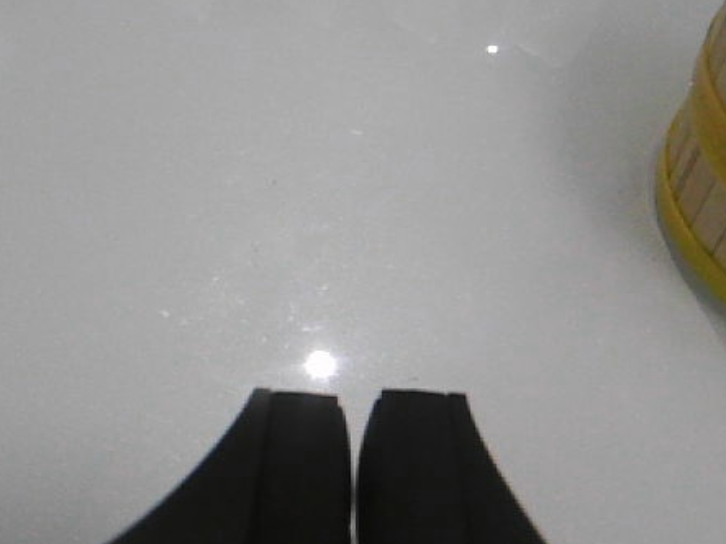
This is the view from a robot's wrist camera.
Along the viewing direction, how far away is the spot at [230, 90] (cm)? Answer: approximately 47.5 centimetres
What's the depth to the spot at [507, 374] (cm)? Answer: approximately 35.9 centimetres
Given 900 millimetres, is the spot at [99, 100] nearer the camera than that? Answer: yes
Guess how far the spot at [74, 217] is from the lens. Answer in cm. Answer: approximately 41.0 centimetres
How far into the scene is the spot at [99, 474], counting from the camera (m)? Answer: approximately 0.326 metres
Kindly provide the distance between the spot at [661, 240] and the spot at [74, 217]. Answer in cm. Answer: approximately 29.9 centimetres
